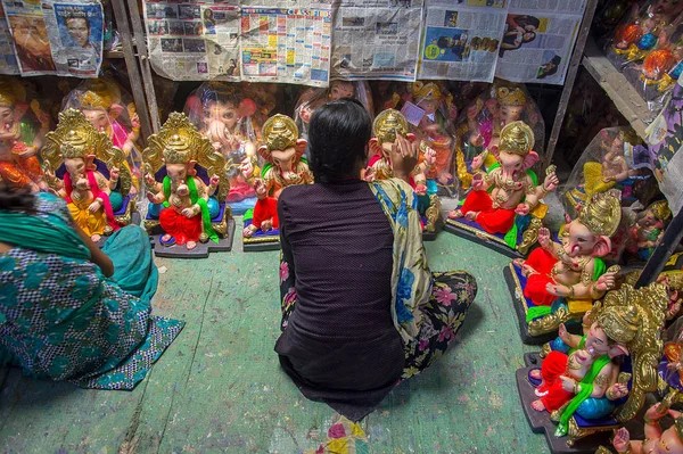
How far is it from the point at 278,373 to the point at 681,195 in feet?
6.74

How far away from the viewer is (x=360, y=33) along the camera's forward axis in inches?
134

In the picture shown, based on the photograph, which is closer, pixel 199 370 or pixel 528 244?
pixel 199 370

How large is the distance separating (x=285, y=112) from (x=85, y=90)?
4.83 ft

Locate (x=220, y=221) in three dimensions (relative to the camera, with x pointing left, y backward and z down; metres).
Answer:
(0.79, -3.33, -0.04)

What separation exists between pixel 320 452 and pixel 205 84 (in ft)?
8.89

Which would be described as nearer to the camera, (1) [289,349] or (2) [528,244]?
(1) [289,349]

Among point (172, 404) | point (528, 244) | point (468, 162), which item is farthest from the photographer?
point (468, 162)

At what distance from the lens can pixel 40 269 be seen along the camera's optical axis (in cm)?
194

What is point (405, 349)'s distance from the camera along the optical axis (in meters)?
2.39

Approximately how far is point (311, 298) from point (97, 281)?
919 millimetres

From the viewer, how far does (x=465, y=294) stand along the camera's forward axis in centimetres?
261

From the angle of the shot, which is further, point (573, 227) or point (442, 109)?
point (442, 109)

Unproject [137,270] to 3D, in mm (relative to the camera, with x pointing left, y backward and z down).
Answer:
(1177, -2934, 249)

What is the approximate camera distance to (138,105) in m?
3.70

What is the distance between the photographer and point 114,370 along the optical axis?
100 inches

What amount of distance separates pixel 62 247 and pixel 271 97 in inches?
90.3

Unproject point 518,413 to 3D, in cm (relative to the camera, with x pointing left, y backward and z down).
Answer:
(-86, -246, 90)

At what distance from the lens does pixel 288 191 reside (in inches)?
82.6

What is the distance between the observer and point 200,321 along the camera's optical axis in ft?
9.48

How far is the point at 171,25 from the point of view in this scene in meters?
3.35

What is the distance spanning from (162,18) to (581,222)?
2822 mm

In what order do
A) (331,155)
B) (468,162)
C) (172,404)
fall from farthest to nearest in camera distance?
(468,162)
(172,404)
(331,155)
